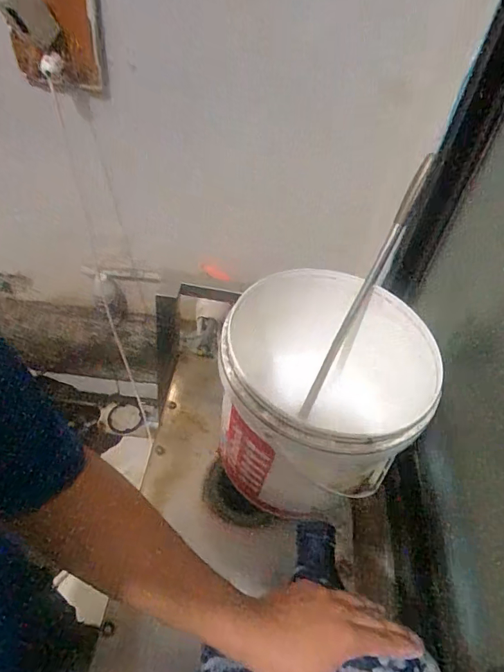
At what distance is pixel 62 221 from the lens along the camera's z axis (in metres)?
1.138

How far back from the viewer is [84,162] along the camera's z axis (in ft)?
3.317

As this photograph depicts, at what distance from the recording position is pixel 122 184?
3.554 feet

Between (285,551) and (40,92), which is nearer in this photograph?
(285,551)

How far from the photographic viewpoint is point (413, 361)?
2.190ft

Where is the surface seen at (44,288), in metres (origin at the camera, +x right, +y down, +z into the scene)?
(-0.592, -0.134, 1.277)

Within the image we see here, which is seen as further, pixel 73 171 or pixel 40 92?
pixel 73 171

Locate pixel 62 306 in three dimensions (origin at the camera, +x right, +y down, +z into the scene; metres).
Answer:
(-0.545, -0.084, 1.292)

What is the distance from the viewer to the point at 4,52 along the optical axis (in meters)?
0.835

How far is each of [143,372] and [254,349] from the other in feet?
2.432

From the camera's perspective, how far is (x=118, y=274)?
4.014ft

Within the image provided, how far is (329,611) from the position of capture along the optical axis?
421 millimetres

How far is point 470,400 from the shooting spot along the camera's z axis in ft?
2.168

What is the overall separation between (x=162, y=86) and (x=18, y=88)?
29.2 cm

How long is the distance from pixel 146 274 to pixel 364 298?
689 millimetres

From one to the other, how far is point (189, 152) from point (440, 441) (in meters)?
0.758

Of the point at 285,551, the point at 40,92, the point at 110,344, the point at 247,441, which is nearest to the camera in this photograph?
the point at 247,441

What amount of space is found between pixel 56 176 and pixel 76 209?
9.3 centimetres

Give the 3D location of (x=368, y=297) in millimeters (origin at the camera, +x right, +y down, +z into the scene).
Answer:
(190, -62, 731)

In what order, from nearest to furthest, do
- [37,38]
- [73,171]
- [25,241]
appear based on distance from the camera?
[37,38] → [73,171] → [25,241]

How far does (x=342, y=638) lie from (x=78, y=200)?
3.444 feet

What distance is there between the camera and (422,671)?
43.7cm

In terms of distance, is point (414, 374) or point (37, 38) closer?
point (414, 374)
